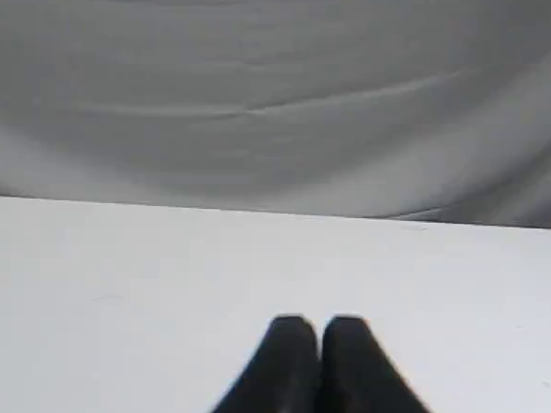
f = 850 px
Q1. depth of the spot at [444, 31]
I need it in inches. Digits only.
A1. 45.6

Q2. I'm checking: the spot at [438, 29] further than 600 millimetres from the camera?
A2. Yes

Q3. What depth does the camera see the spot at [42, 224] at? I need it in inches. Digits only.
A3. 26.6

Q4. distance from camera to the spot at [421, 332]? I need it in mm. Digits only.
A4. 548

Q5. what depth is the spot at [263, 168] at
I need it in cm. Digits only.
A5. 128.4

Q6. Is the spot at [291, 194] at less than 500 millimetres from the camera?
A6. No

